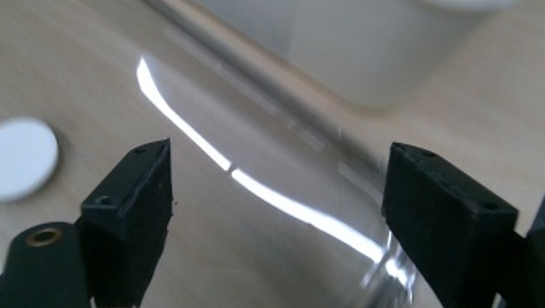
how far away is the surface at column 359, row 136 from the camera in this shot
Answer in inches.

6.7 in

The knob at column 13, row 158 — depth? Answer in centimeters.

14.3 cm

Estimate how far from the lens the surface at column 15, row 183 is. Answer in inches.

5.5 in

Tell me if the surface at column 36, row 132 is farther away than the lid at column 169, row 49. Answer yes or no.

no

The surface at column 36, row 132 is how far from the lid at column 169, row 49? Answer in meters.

0.074 m

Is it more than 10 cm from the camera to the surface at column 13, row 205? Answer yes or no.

yes

